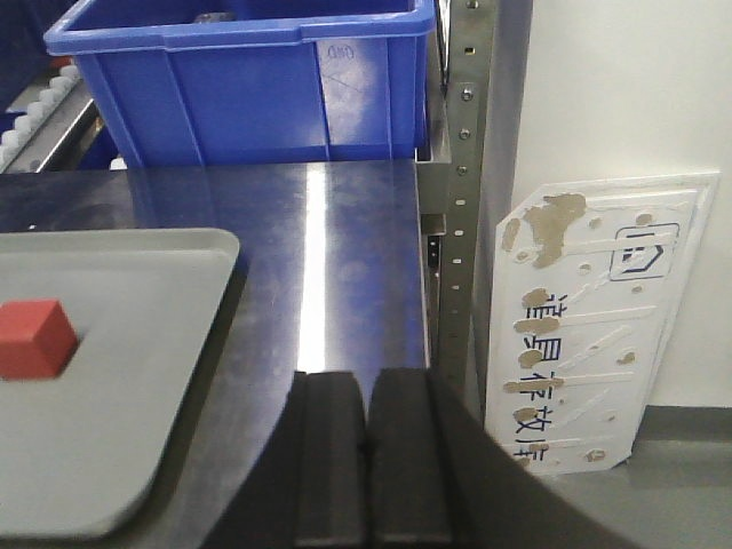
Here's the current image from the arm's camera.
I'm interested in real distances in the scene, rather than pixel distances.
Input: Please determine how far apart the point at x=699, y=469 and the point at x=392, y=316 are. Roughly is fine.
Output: 110 centimeters
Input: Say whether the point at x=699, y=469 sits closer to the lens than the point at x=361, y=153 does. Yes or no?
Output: no
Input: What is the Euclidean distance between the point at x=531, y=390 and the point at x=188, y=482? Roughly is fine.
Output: 86 centimeters
